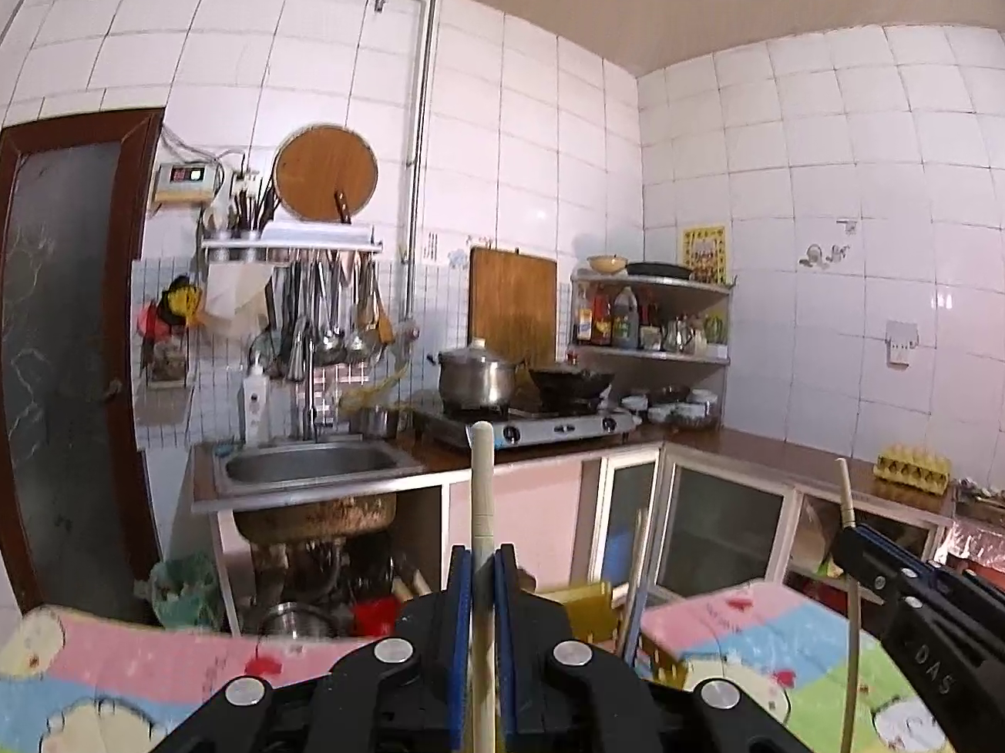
Tell me how wide the pot at <474, 378> is. Tell me briefly. The pot at <474, 378> is roughly 0.25 metres across.
What's the z-distance of the gas stove from the camera? Tell me briefly. The gas stove lies at roughly 1.39 metres from the camera.
